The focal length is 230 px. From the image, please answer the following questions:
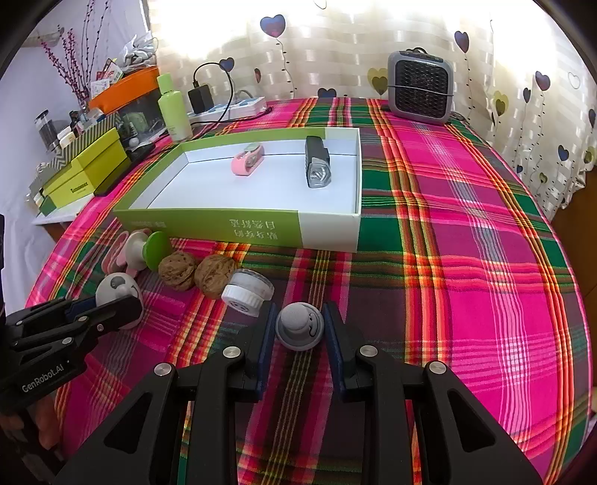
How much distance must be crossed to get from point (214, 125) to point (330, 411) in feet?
1.63

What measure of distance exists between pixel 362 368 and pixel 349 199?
0.483 ft

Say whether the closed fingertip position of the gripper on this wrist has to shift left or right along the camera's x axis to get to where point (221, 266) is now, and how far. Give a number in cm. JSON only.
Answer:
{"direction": "left", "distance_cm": 4.8}

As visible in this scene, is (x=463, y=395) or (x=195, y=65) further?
(x=195, y=65)

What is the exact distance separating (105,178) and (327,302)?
551mm

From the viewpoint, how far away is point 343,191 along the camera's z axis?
0.652 ft

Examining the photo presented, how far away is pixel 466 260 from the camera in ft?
0.45

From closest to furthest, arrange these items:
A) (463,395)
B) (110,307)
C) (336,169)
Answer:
(463,395) < (110,307) < (336,169)

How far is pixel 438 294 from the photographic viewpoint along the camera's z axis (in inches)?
4.90

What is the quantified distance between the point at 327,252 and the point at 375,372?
0.10 meters

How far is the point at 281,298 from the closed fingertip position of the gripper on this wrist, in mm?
17

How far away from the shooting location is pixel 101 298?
0.12 meters

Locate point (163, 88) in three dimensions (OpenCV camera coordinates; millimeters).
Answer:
(-247, -299, 291)

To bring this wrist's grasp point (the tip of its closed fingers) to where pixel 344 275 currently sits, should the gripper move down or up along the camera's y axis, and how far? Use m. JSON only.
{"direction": "up", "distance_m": 0.021}

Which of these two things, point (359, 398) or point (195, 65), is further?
point (195, 65)

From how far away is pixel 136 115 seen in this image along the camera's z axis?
17.29 inches

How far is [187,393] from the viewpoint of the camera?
0.06 metres

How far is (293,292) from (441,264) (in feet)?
0.34

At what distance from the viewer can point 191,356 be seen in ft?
0.40

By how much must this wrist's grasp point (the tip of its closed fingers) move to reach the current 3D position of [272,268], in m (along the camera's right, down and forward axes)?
(-0.018, -0.024, 0.026)

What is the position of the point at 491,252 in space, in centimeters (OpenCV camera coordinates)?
(15.7, 0.1, 13.6)

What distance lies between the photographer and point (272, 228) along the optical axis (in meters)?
0.15

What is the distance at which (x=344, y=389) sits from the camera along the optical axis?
2.58 inches

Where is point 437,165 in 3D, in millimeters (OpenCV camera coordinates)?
(162, -98, 217)

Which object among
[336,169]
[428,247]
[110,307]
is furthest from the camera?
[336,169]

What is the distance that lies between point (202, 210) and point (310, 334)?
110mm
